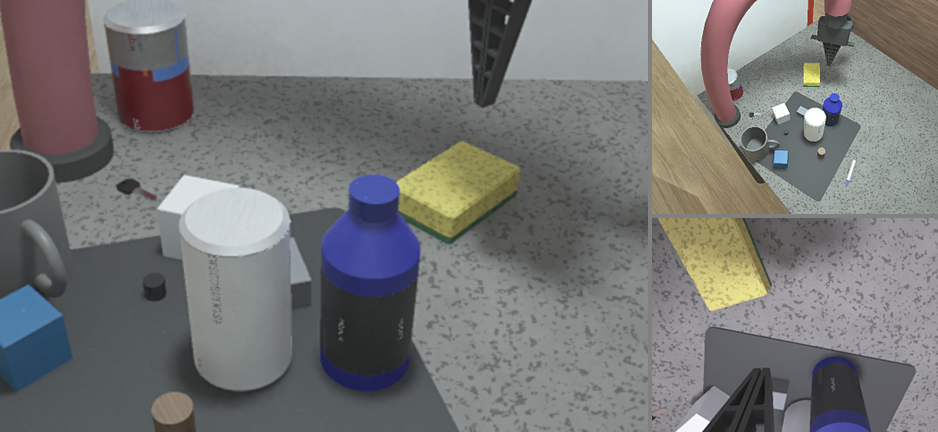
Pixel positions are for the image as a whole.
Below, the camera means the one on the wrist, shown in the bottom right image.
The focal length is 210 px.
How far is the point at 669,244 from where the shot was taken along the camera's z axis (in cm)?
23.7

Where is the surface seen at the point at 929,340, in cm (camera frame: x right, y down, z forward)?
(17.4, 2.1, 25.6)

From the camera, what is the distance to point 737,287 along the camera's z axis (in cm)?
21.9

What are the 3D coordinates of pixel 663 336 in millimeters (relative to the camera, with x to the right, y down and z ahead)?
(-161, 13, 293)

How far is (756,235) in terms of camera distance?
222 millimetres

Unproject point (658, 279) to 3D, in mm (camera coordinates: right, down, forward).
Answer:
(-149, -52, 257)

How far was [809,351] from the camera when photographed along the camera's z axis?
279 millimetres

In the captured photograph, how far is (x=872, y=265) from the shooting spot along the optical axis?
22.1 cm

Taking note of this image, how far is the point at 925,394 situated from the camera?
0.974 feet

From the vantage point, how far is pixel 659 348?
302 millimetres

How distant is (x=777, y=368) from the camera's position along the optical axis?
295 mm

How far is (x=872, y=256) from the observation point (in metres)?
0.217
